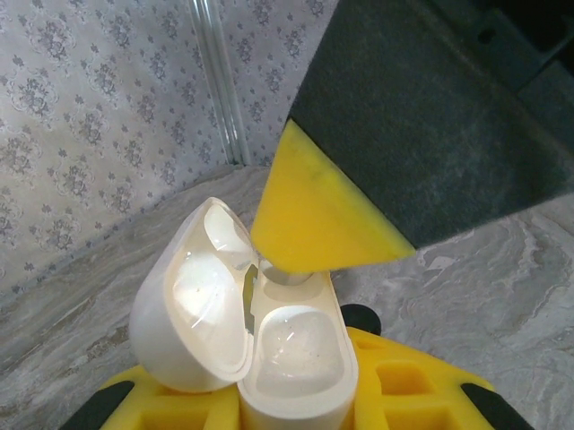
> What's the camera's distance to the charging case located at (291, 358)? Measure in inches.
Estimated at 2.5 inches.
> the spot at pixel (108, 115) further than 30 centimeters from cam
Yes.
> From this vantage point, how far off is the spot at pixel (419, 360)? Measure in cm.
6.7 centimeters or so.
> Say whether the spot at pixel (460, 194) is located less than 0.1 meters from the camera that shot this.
Yes.
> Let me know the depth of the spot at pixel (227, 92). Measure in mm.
I'd say 796 millimeters.
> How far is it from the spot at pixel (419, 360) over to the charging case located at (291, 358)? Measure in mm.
Just about 25 millimeters.
